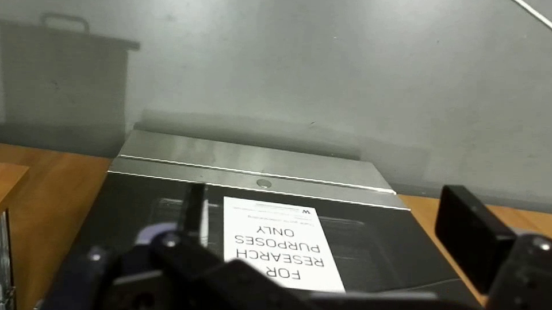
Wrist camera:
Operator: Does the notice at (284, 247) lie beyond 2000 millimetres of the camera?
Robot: No.
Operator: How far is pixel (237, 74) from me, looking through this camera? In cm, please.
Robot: 125.8
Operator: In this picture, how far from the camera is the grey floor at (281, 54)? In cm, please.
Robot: 125.1
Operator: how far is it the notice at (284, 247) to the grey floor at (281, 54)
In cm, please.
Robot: 63.0
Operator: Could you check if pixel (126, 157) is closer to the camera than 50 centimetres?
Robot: No.
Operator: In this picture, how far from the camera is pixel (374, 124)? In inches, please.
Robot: 54.3
